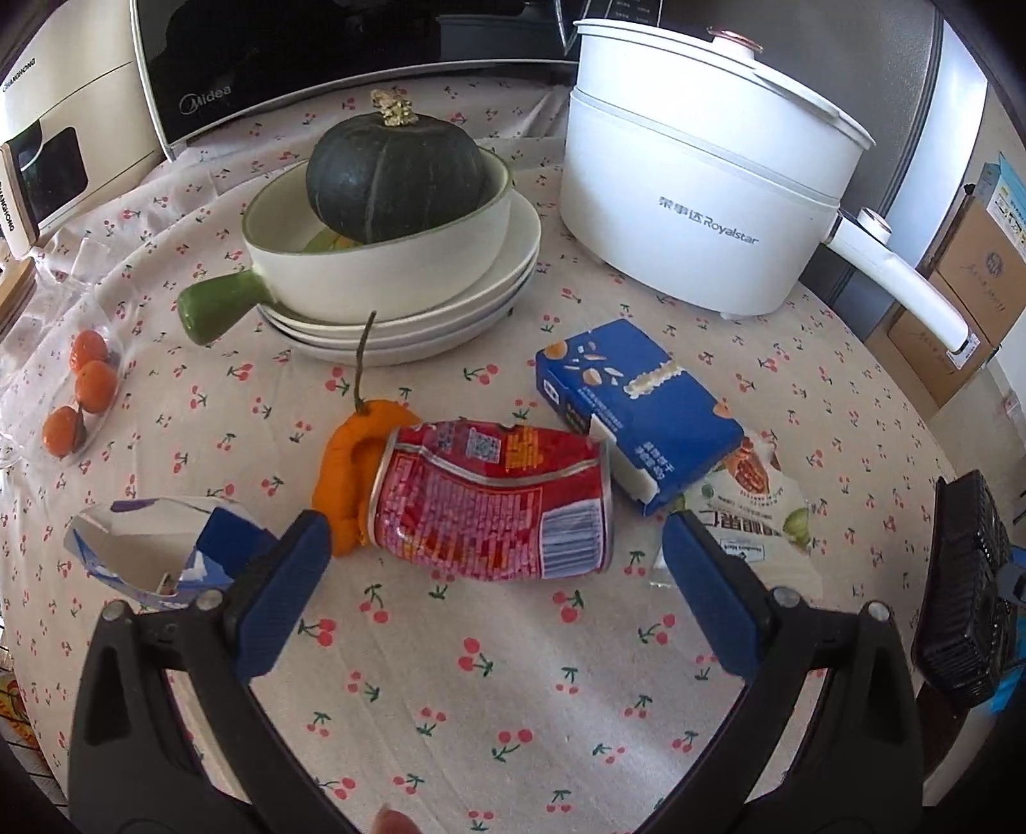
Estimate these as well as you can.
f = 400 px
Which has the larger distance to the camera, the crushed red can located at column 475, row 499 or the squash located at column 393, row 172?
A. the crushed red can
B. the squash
B
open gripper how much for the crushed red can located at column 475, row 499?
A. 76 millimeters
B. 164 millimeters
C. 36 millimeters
A
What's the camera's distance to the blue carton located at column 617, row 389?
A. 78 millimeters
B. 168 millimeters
B
